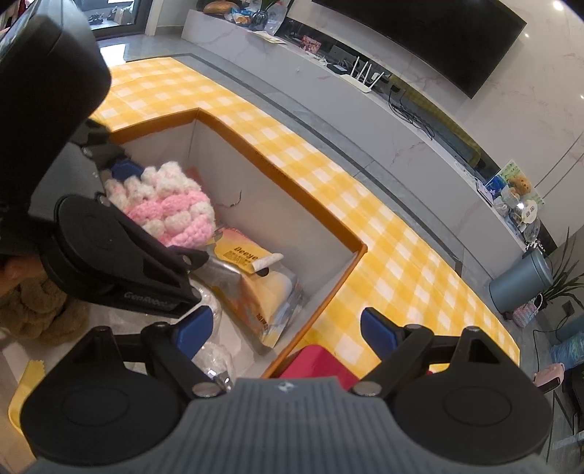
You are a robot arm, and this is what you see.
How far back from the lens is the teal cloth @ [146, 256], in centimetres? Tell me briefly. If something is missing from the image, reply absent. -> absent
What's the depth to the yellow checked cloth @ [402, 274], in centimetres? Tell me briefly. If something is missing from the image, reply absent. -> It's 38.1 centimeters away.
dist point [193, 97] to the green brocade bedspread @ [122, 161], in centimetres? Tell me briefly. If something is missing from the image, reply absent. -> absent
